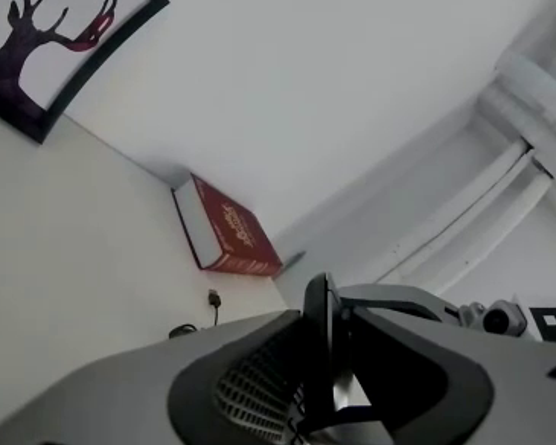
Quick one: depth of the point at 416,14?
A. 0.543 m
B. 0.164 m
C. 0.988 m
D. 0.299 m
D
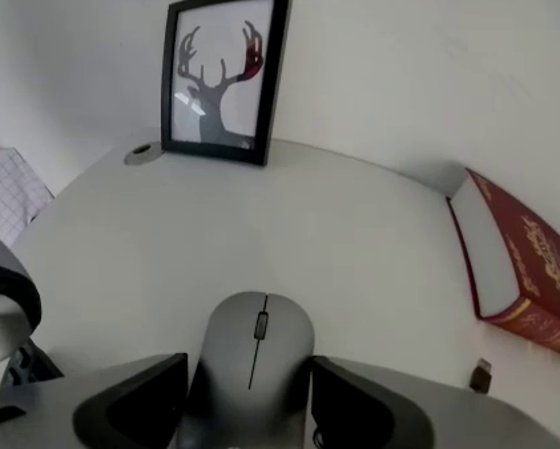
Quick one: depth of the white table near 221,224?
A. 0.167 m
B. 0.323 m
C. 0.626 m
A
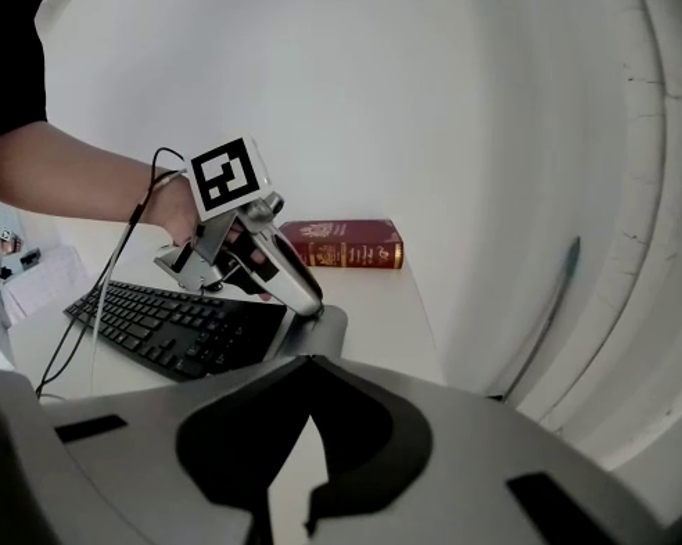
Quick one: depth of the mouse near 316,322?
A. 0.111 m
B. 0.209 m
B
